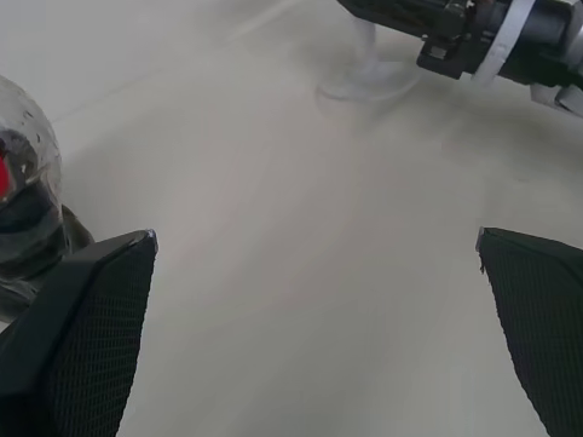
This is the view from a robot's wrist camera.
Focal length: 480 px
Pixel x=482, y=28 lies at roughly 25 cm from the camera.
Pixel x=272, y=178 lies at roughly 29 cm from the camera.
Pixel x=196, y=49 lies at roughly 34 cm from the camera.
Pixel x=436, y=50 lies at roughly 27 cm from the camera.
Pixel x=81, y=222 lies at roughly 25 cm from the camera.
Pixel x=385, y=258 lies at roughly 27 cm from the camera.
